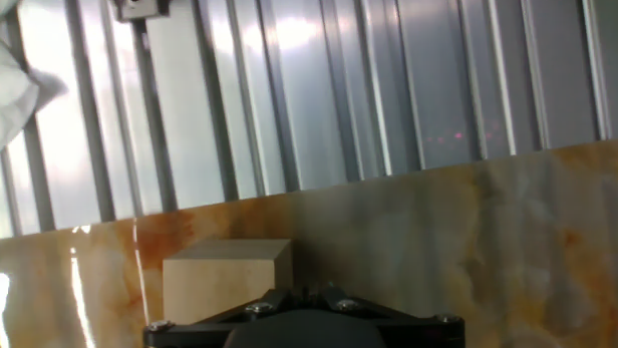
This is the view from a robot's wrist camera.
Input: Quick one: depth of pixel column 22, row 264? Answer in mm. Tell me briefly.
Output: 295mm, roughly.
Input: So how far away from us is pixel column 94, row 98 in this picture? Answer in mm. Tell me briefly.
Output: Approximately 293mm.
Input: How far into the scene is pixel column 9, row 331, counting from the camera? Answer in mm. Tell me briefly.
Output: Estimated at 297mm.
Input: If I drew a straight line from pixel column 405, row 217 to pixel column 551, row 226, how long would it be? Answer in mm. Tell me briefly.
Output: Straight line: 92mm.
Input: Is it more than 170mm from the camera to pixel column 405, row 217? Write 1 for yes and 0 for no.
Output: 1
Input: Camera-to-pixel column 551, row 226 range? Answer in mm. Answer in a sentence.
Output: It's about 289mm away.
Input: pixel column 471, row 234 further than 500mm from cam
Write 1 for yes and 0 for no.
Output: 0
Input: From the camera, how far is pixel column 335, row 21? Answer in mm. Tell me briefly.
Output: Estimated at 287mm.
